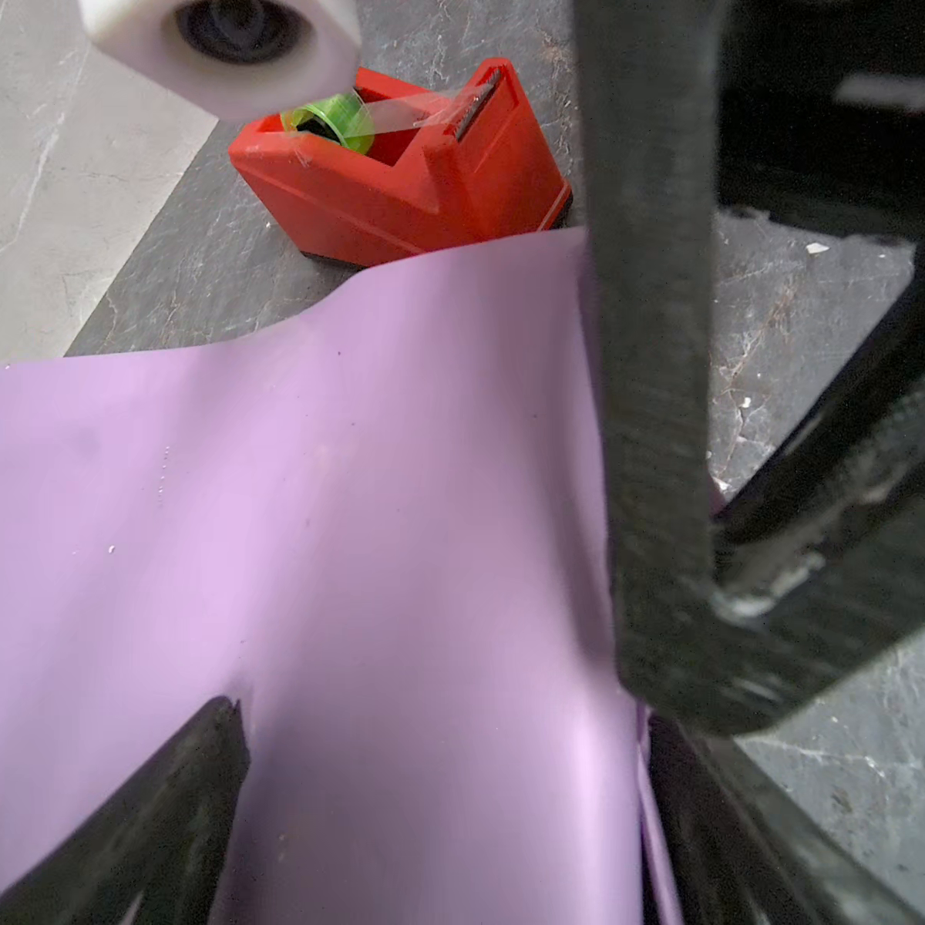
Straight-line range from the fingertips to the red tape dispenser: nineteen centimetres.
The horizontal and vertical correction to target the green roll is four centimetres to the left and ten centimetres up.
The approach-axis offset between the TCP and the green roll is nineteen centimetres.
